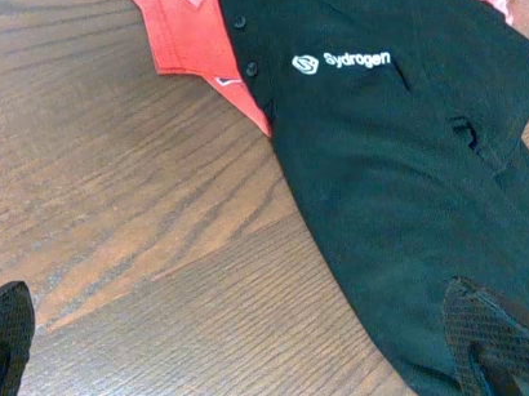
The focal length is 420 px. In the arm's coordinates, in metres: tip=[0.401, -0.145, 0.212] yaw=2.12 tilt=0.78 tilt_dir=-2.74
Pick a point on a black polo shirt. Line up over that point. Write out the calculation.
Black polo shirt: at (399, 84)
Where the gripper would land: (190, 312)
Error right in the picture ≈ 0.169 m
Error up in the picture ≈ 0.183 m
Picture right, in the arm's axes = (cos(yaw), sin(yaw)) = (cos(2.12), sin(2.12)) = (-0.522, 0.853)
Picture up, in the arm's axes = (-sin(yaw), cos(yaw)) = (-0.853, -0.522)
Move = error right * picture right + error up * picture up = 0.169 * (-0.522, 0.853) + 0.183 * (-0.853, -0.522) = (-0.244, 0.049) m
Target = tip + move = (0.401, -0.145) + (-0.244, 0.049) = (0.157, -0.096) m
Length of the move = sqrt((-0.244)^2 + 0.049^2) = 0.249 m
Lined up before moving (within 0.02 m)? 0.249 >= 0.02, so no
